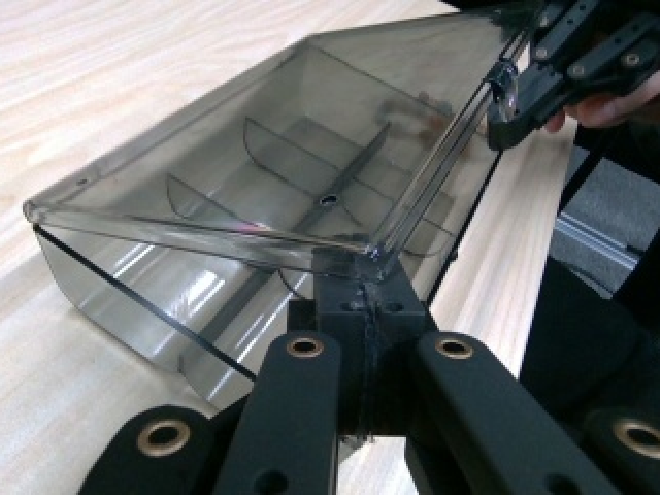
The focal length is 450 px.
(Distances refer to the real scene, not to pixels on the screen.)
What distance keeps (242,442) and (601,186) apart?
1.816m

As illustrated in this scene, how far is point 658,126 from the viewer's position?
352 mm

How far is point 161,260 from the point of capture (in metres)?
0.192

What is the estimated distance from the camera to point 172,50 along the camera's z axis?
302mm

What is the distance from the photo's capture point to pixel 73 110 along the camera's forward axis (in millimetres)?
243

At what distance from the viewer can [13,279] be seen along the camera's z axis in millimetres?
174

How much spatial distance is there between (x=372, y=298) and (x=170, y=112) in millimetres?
223

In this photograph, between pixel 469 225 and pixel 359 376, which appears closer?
pixel 359 376

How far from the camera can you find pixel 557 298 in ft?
1.190

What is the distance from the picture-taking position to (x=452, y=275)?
23.4 centimetres

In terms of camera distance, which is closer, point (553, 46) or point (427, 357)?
point (427, 357)

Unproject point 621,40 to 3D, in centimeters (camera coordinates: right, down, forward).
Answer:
(13.8, -9.8, 21.6)

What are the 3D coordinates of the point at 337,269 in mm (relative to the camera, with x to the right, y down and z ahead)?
(1, 4, 93)

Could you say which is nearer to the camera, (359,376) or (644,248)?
(359,376)

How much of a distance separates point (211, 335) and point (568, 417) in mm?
245

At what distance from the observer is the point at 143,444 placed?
0.055 metres

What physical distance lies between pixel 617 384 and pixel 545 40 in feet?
0.744
